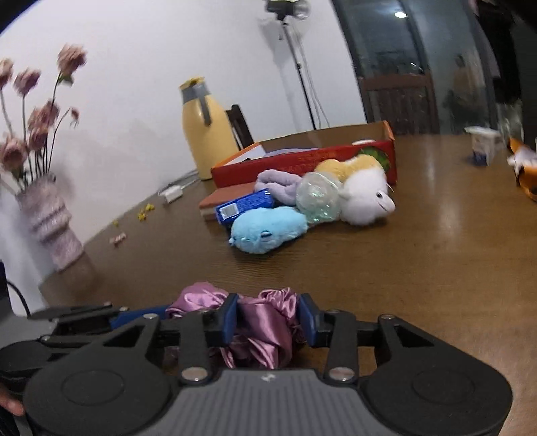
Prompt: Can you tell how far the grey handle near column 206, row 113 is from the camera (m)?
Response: Its depth is about 0.600 m.

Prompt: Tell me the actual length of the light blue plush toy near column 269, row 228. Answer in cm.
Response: 9.3 cm end to end.

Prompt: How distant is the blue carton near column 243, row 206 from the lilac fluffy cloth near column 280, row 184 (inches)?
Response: Just about 2.5 in.

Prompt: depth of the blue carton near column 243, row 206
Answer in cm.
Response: Looks like 32.2 cm.

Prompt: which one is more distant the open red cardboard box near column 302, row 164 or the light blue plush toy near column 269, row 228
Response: Probably the open red cardboard box.

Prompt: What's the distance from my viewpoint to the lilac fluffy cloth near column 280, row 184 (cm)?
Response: Maybe 34.5 cm.

